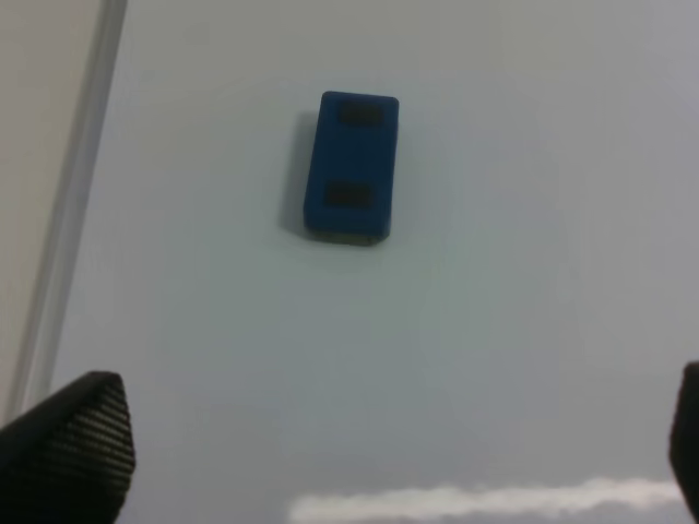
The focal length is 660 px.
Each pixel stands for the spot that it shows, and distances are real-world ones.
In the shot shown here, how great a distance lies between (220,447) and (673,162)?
0.348 meters

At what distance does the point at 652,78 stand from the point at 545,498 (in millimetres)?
314

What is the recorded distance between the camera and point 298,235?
42.9cm

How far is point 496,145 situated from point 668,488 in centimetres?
23.8

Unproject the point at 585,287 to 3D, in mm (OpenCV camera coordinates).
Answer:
(148, 18, 415)

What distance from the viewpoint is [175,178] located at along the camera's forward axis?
0.447 meters

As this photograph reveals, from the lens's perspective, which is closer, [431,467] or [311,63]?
[431,467]

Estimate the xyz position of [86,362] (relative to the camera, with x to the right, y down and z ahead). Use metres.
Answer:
(-0.151, 0.060, 0.386)

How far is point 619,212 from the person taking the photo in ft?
1.442

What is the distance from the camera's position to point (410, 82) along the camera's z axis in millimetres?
489

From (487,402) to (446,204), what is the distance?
0.134 m

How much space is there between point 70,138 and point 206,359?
0.191 m

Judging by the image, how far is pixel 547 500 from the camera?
0.353 m

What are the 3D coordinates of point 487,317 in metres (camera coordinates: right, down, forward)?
(0.085, 0.036, 0.407)

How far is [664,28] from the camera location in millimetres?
508

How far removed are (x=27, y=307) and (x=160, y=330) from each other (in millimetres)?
80

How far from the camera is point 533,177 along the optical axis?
45.4cm

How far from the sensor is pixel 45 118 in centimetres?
46.6

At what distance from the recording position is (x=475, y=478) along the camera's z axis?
356 millimetres

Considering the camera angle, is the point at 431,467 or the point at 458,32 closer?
the point at 431,467
